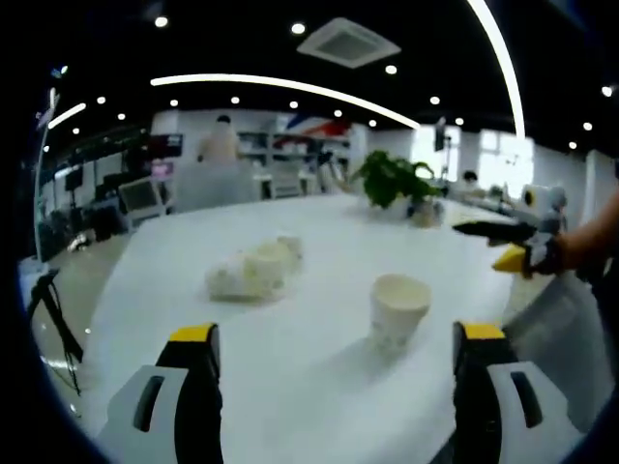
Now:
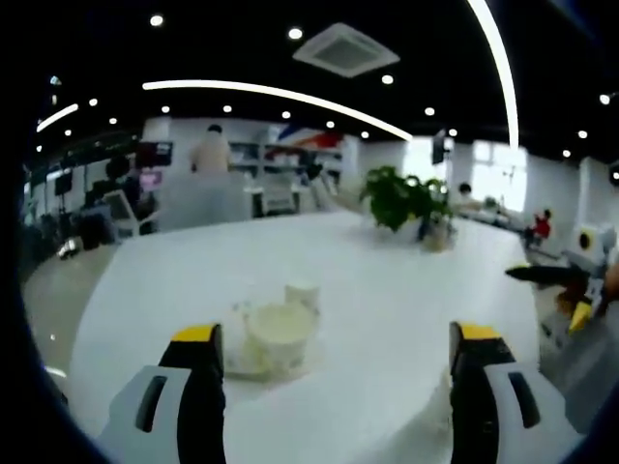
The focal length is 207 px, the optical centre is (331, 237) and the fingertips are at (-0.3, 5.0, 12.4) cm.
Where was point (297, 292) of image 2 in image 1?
[290, 249]
